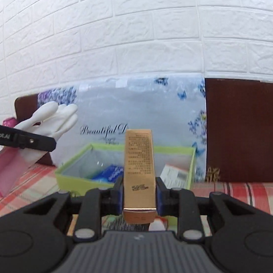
The slim gold carton @ (139, 169) lies at roughly 13.4 centimeters from the camera.
Going straight from the floral bedding pack @ (138, 107) to the brown board @ (247, 129) covers 24.9 centimeters.
Seen from the camera, the brown board @ (247, 129) lies at a depth of 34.6 centimeters.
